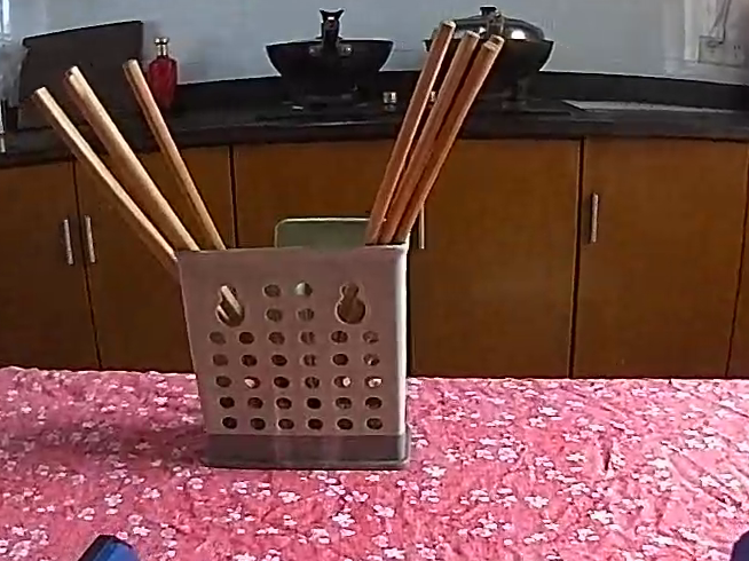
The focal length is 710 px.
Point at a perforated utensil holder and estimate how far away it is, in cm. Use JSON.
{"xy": [301, 382], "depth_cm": 41.1}
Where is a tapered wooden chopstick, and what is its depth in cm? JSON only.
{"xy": [441, 41], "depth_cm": 30.6}
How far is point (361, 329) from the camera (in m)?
0.398
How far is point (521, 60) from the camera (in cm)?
159.0
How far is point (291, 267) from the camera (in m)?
0.380
